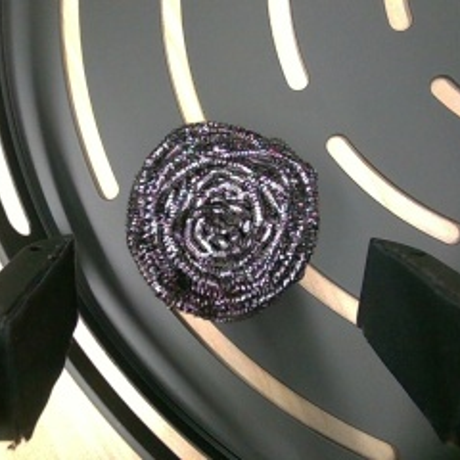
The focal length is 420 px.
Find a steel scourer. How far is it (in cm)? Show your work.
Location: (223, 230)
Endpoints: (193, 313), (250, 130)
Size in pixels = sqrt((250 - 193)**2 + (313 - 130)**2) = 192 px
Physical size ~ 5.6 cm
Depth = focal length * physical size / size in pixels = 420 * 5.6 / 192 = 12.2 cm
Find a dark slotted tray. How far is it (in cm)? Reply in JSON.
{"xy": [445, 58], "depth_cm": 14.5}
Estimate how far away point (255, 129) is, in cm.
15.4
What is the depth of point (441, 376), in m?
0.07
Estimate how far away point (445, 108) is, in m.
0.14
